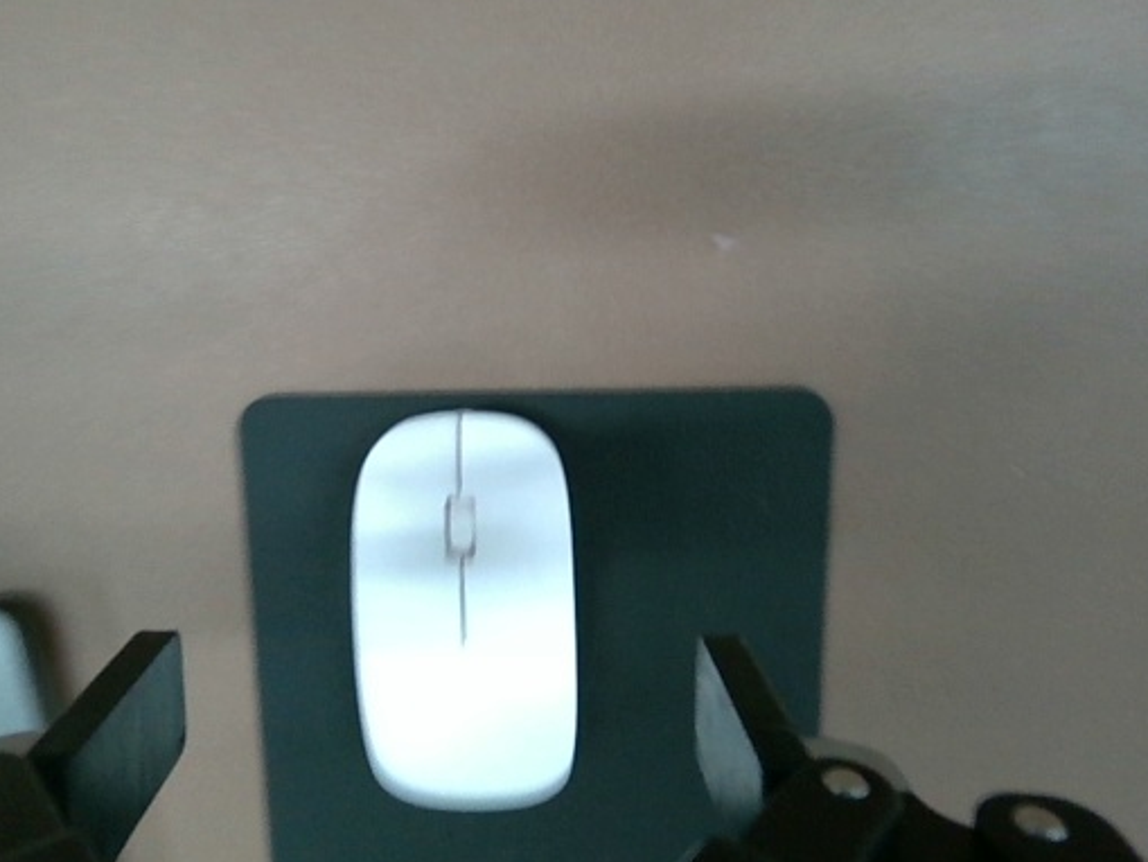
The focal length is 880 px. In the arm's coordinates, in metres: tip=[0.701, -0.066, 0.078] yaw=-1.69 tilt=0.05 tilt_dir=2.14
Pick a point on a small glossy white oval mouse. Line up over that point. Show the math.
Small glossy white oval mouse: pixel (461, 635)
Going straight down, the gripper lands at: (465, 558)
Error right in the image ≈ -0.002 m
Error up in the image ≈ -0.021 m
Image right, in the arm's axes = (cos(yaw), sin(yaw)) = (cos(-1.69), sin(-1.69)) = (-0.119, -0.993)
Image up, in the arm's axes = (-sin(yaw), cos(yaw)) = (0.993, -0.119)
Move = error right × image right + error up × image up = -0.002 × (-0.119, -0.993) + (-0.021) × (0.993, -0.119) = (-0.021, 0.004) m
Goal = tip + move = (0.701, -0.066) + (-0.021, 0.004) = (0.680, -0.062) m
Distance to move = √((-0.021)² + 0.004²) = 0.021 m
Lined up to begin with (within 0.02 m)? 0.021 ≥ 0.02, so no
